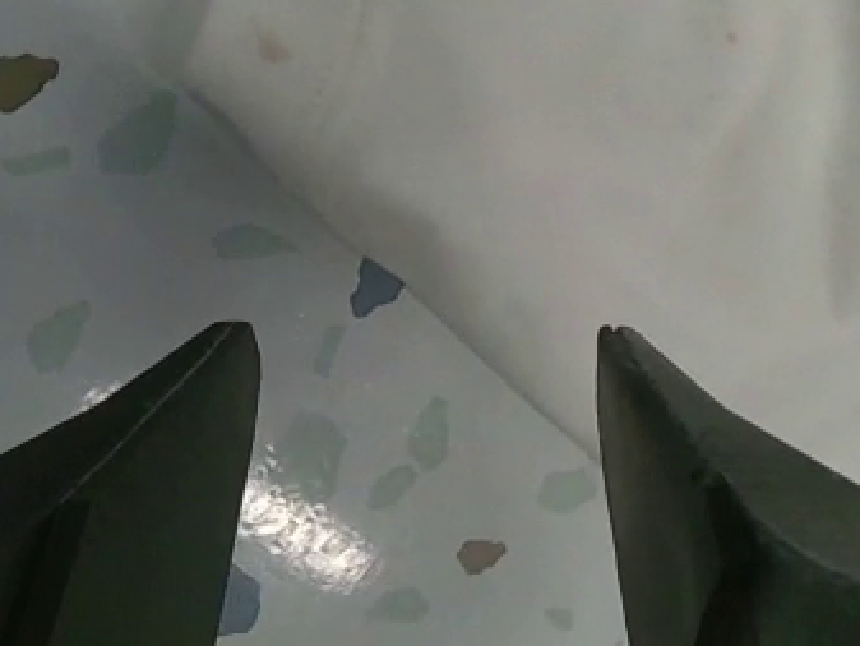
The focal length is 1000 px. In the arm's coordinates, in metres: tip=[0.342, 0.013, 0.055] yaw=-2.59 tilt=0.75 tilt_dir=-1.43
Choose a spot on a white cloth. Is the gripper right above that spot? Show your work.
White cloth: pixel (777, 49)
Going straight down, the gripper lands at: (347, 272)
Gap right in the image ≈ 0.098 m
Gap up in the image ≈ 0.042 m
Image right, in the arm's axes = (cos(yaw), sin(yaw)) = (cos(-2.59), sin(-2.59)) = (-0.852, -0.524)
Image up, in the arm's axes = (-sin(yaw), cos(yaw)) = (0.524, -0.852)
Move = gap right * image right + gap up * image up = 0.098 * (-0.852, -0.524) + 0.042 * (0.524, -0.852) = (-0.061, -0.087) m
Goal = tip + move = (0.342, 0.013) + (-0.061, -0.087) = (0.281, -0.074) m
Length of the move = sqrt((-0.061)^2 + (-0.087)^2) = 0.106 m
Lined up (within 0.02 m)? 0.106 >= 0.02, so no
